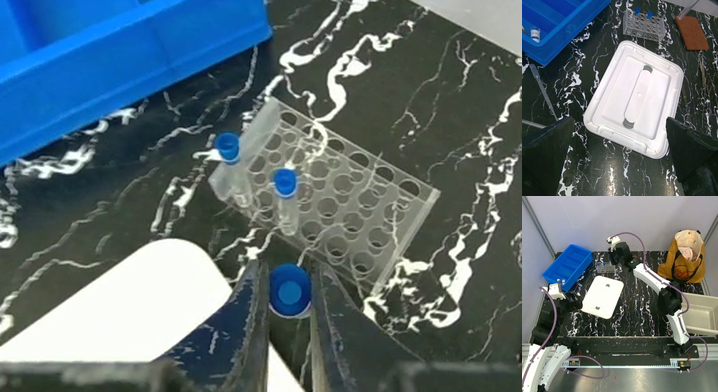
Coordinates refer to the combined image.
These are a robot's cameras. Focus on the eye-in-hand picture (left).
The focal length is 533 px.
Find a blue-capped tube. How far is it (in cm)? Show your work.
Pixel: (290, 289)
Edge pixels: (290, 263), (290, 318)
Apparent size = 318 - 263 = 55 px
Real size ≈ 1.5 cm
Depth = focal length · real size / apparent size = 533 · 1.5 / 55 = 14.5 cm
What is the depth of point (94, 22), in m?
0.430
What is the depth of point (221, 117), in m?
0.405
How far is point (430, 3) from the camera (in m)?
0.423
